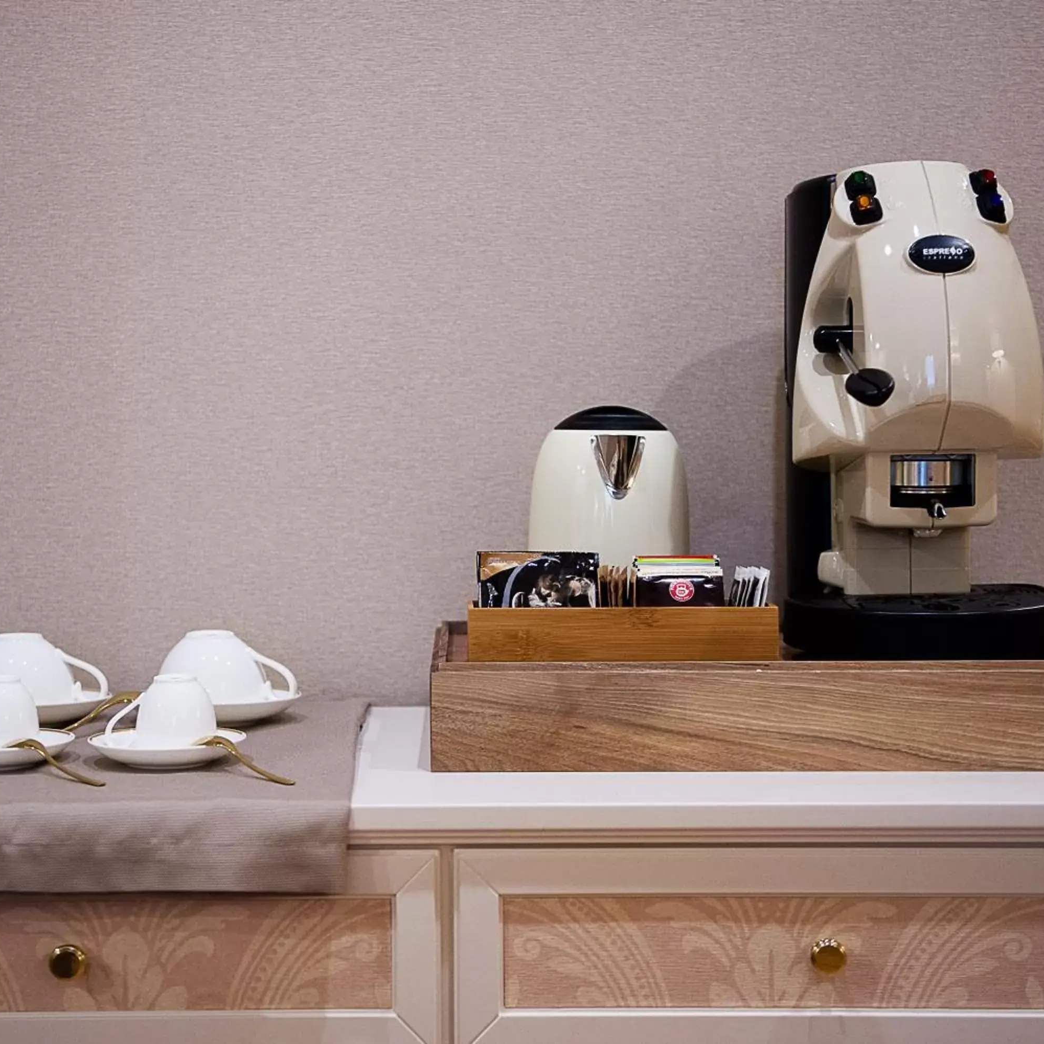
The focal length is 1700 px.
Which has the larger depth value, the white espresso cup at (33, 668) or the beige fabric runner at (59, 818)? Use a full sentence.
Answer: Of the white espresso cup at (33, 668) and the beige fabric runner at (59, 818), the one farther from the camera is the white espresso cup.
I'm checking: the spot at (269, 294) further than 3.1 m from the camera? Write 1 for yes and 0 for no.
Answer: 0
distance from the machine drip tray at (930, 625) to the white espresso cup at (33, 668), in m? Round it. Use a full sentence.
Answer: distance from the machine drip tray at (930, 625) to the white espresso cup at (33, 668) is roughly 0.7 m
